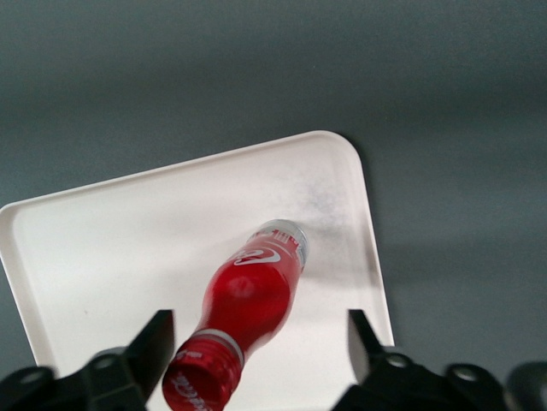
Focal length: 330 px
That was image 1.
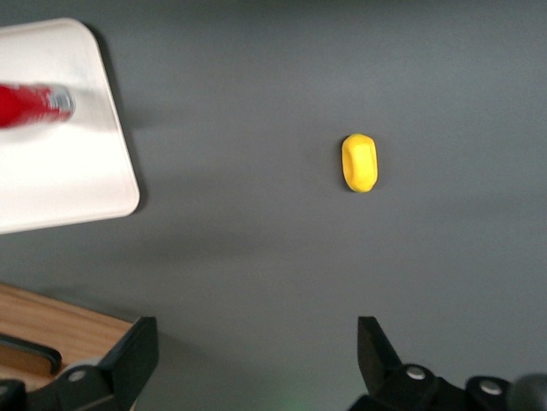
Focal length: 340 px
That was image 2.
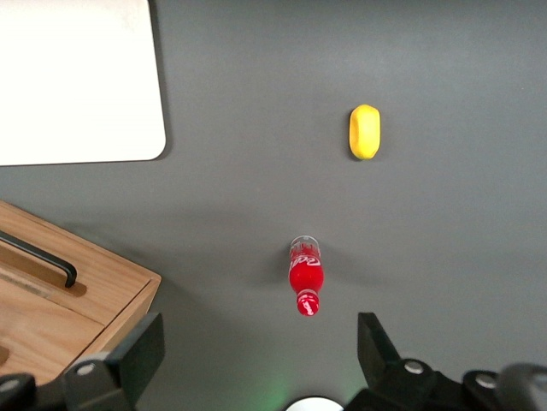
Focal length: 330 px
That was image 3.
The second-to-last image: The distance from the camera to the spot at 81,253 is 54.2 cm.
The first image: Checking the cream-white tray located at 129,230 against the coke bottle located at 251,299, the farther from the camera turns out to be the cream-white tray.
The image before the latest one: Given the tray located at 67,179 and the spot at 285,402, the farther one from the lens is the spot at 285,402.
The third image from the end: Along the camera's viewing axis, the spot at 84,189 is 32.1 cm out.
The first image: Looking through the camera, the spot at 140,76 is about 29.6 cm away.
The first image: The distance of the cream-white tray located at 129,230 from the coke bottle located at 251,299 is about 20.8 cm.
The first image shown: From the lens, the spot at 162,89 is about 29.5 cm away.
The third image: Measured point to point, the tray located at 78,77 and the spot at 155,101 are 13.2 cm apart.
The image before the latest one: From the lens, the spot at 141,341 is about 12.4 cm away.
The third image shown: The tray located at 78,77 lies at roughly 52.9 cm from the camera.
